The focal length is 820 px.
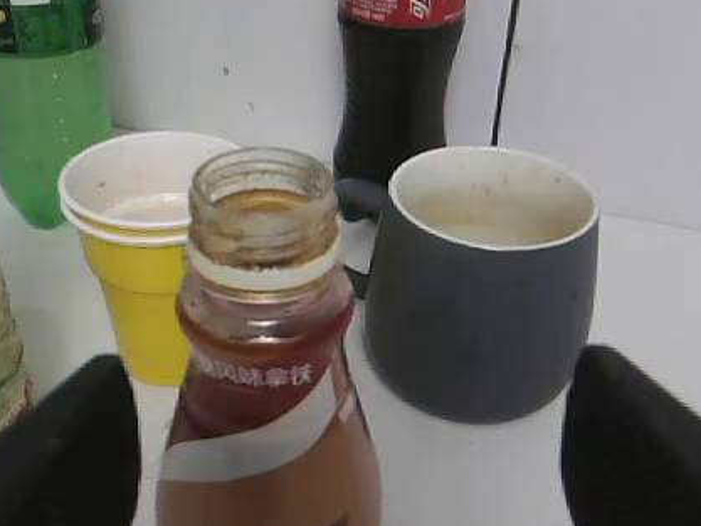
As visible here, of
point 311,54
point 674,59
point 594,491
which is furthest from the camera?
point 311,54

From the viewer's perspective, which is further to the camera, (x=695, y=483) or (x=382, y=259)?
(x=382, y=259)

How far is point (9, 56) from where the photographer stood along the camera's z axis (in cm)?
36.4

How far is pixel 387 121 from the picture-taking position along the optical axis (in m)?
0.393

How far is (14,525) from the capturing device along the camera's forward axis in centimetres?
8.1

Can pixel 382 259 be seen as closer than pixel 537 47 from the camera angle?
Yes

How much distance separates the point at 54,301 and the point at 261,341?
0.244 meters

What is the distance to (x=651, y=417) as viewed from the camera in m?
0.097

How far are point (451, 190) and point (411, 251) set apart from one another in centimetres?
6.1

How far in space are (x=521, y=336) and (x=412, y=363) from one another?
0.142 feet

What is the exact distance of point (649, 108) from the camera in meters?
0.413

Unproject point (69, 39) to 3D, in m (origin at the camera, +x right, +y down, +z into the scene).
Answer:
(-0.124, -0.099, 0.368)

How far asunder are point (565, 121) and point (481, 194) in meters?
0.117

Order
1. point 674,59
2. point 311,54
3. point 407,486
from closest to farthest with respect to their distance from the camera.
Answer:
point 407,486 < point 674,59 < point 311,54

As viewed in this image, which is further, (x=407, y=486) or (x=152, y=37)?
(x=152, y=37)

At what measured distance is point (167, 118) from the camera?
508 mm

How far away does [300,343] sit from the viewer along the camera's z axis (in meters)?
0.161

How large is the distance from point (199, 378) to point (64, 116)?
0.852ft

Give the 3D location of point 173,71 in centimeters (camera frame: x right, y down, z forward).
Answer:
(-10.4, -11.3, 48.7)

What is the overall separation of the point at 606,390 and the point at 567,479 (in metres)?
0.022

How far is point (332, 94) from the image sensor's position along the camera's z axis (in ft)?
1.512

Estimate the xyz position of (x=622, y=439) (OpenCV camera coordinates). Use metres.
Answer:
(0.033, 0.021, 0.101)

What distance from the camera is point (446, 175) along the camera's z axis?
1.096 ft
